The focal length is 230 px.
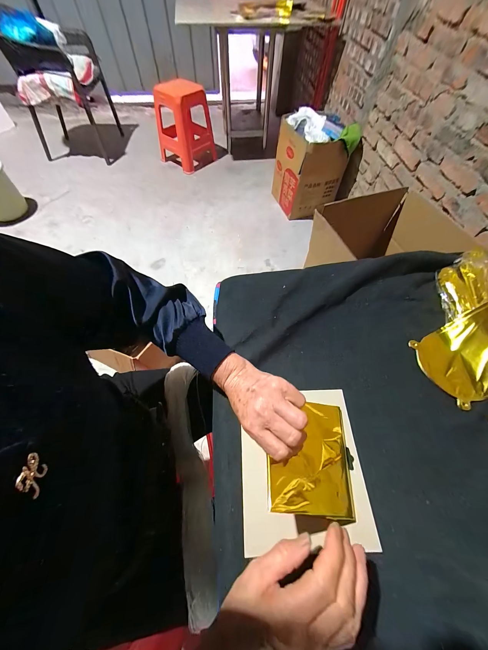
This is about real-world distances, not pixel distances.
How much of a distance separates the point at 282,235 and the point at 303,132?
55.4 centimetres

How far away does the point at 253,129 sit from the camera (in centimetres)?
193.2

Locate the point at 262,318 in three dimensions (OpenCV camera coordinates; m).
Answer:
(0.036, -0.013, 0.435)

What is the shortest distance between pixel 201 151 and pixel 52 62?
3.131 ft

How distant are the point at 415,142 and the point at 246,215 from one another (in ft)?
3.25

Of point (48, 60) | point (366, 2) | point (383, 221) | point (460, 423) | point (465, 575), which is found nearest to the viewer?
point (465, 575)

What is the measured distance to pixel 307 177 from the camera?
142.4 centimetres

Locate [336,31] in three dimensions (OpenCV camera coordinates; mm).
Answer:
(598, -1895, 1468)

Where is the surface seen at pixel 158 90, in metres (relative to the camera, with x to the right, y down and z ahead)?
(-0.576, -1.580, 1.534)

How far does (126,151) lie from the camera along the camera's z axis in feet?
6.63

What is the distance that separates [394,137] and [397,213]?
49.2cm

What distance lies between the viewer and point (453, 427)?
342mm

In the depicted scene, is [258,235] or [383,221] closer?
[383,221]

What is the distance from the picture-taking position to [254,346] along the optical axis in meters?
0.41

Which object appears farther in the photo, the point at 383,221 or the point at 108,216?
the point at 108,216

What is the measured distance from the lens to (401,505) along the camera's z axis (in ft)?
0.98

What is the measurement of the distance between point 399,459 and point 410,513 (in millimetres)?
62

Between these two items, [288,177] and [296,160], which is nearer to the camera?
[296,160]

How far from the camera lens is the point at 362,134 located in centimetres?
128.1

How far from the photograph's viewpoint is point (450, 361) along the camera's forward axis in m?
0.39

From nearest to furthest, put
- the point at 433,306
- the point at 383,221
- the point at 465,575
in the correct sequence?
1. the point at 465,575
2. the point at 433,306
3. the point at 383,221

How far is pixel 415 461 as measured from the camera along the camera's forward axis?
0.32m

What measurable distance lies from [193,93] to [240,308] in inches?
72.33
